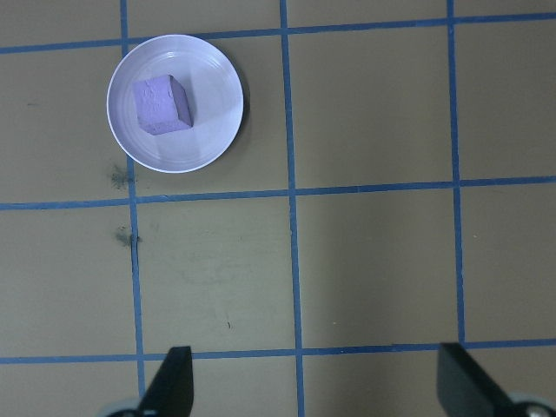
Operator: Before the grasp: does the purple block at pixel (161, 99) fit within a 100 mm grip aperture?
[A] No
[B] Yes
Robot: [B]
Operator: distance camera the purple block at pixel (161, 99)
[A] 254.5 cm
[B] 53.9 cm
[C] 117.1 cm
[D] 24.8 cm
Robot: [B]
